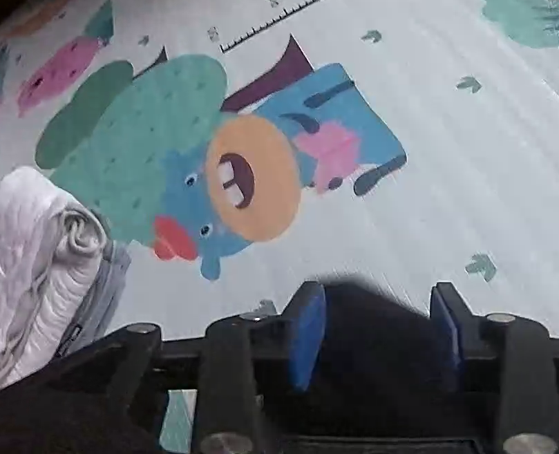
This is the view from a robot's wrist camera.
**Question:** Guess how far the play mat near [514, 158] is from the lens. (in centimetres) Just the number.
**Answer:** 42.9

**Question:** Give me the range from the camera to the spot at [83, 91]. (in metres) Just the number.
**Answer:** 0.769

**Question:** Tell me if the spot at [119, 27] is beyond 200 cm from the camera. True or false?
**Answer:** False

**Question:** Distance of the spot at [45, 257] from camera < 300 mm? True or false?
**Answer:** False

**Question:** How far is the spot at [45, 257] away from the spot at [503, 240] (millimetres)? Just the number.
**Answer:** 403

